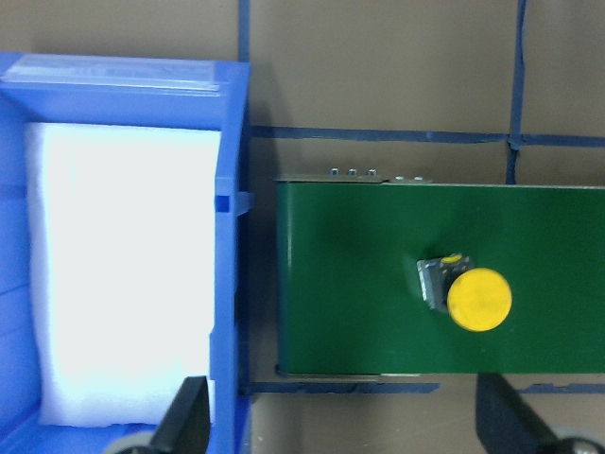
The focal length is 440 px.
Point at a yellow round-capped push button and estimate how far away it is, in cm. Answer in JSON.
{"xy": [479, 297], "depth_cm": 27.7}
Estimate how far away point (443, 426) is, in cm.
41.8
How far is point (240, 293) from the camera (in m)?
0.398
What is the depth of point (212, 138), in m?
0.356
